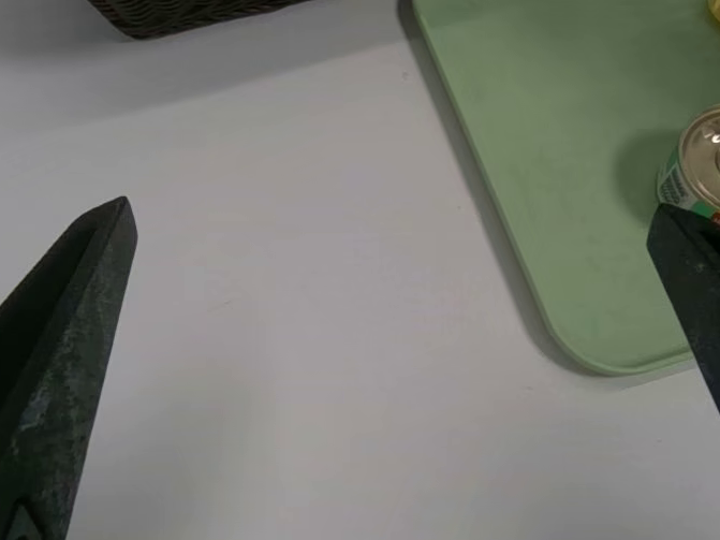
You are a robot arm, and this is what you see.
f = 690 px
point <527, 97> vs point <167, 473>, which is further away
Answer:
Point <527, 97>
Point <617, 186> closer than 26 inches to the lens?
Answer:
Yes
What is the depth value of point <585, 146>?
Answer:
14.8 inches
Distance of point <442, 295> relative to point <585, 146>?
Answer:
4.7 inches
Checking: how far is point <442, 295> from my camera right now?
Answer:
13.6 inches
How far apart are point <146, 258> and point <617, 186> in real space, point to point?
Answer:
9.8 inches
Work out how far point <146, 258> is from the camera's viewpoint.
Answer:
13.9 inches
Q: distance between point <527, 97> and point <219, 354>?
Answer:
8.7 inches
